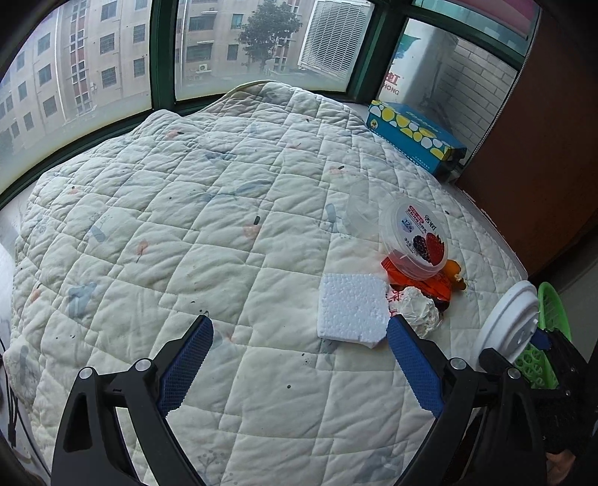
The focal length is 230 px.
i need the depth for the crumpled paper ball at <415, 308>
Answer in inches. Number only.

6.6

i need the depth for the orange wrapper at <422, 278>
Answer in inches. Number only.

8.4

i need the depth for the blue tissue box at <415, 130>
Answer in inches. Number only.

15.6

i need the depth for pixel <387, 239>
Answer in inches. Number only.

8.4

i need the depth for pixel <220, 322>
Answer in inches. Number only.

7.3

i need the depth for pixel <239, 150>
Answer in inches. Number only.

13.2

